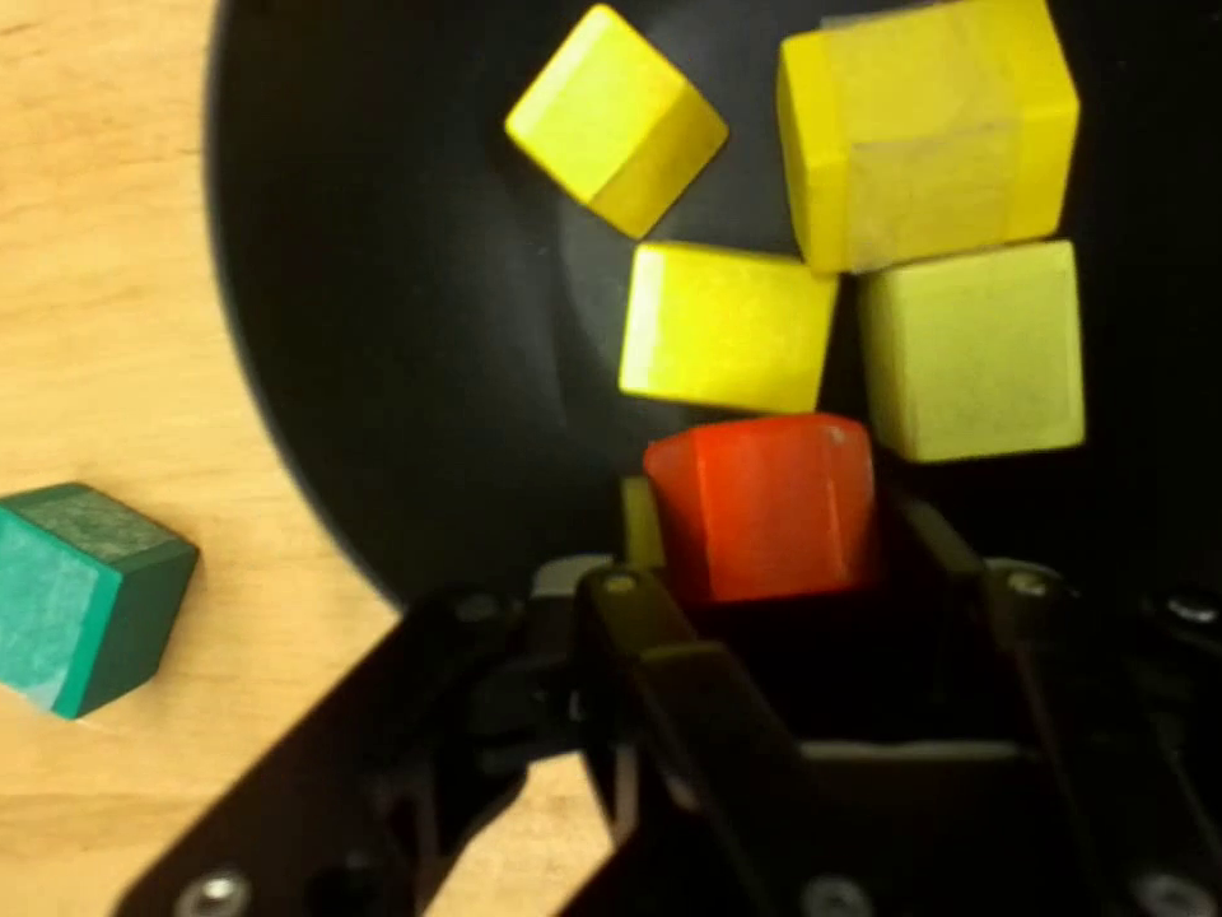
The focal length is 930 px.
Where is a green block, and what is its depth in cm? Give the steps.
Position in the image: (61, 599)
Edge pixels: (29, 700), (107, 495)
Apparent size = √((107 - 29)² + (700 - 495)²) = 219 px
Physical size ≈ 4.9 cm
Distance = focal length · physical size / apparent size = 930 · 4.9 / 219 = 20.8 cm
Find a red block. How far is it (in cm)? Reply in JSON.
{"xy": [773, 506], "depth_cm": 14.9}
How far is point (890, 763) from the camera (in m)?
0.095
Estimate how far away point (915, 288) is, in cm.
15.4
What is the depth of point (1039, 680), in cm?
9.7
